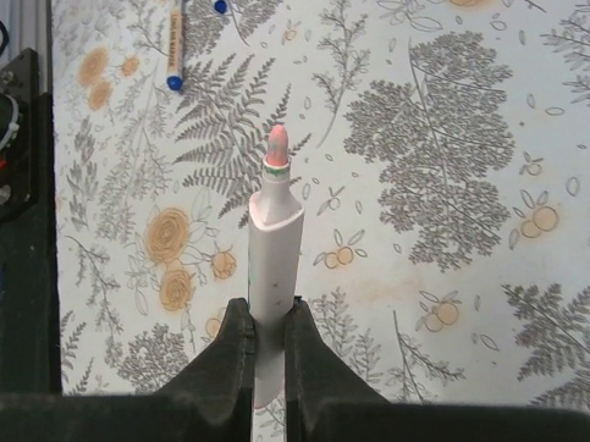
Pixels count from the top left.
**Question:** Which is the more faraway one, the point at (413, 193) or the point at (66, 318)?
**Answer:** point at (66, 318)

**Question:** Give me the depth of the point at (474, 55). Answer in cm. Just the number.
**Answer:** 25.8

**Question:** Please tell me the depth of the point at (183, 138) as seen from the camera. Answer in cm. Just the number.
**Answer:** 34.9

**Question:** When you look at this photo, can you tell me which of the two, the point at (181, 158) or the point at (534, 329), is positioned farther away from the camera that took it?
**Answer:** point at (181, 158)

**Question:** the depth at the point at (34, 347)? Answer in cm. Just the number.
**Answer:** 36.1

